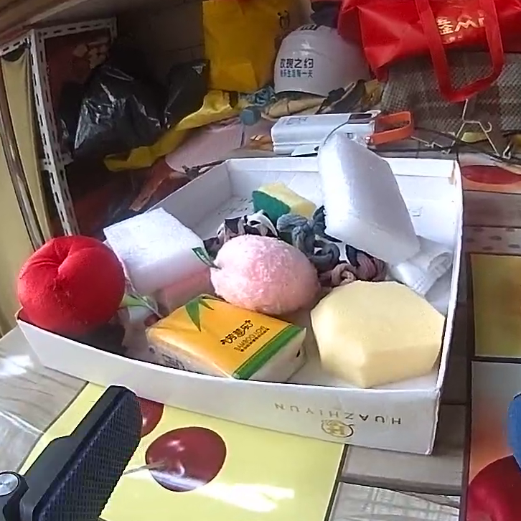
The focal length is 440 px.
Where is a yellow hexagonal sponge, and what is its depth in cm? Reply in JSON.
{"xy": [376, 331], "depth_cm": 21.0}
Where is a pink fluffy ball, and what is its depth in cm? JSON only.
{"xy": [265, 275], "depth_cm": 22.1}
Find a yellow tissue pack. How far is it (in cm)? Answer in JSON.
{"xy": [224, 339], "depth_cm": 20.8}
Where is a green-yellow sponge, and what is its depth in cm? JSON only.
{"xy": [282, 197], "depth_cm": 33.7}
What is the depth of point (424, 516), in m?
0.154
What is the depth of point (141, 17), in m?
1.015
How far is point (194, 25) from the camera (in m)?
1.018
